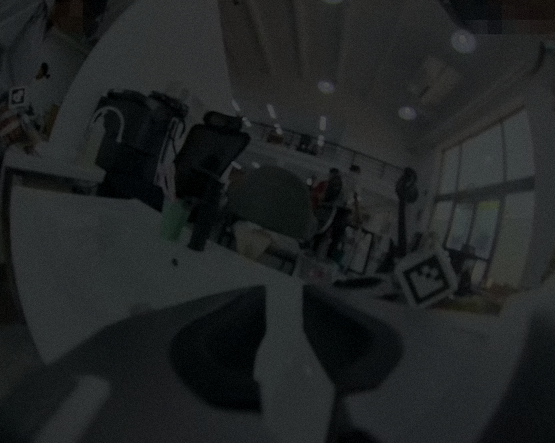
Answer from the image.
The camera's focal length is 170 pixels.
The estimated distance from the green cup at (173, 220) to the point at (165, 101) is 4.0 feet.
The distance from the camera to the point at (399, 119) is 15.2 feet.
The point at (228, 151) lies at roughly 3.4 feet from the camera.
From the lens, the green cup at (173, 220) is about 1.2 feet away.
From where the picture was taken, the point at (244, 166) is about 20.3 feet away.
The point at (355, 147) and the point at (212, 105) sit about 15.9 feet from each other.
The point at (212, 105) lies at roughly 8.8 feet from the camera.
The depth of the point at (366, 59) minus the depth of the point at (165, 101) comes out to 7.8 feet.
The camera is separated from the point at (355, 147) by 17.2 feet.
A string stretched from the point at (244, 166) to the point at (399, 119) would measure 20.4 feet.
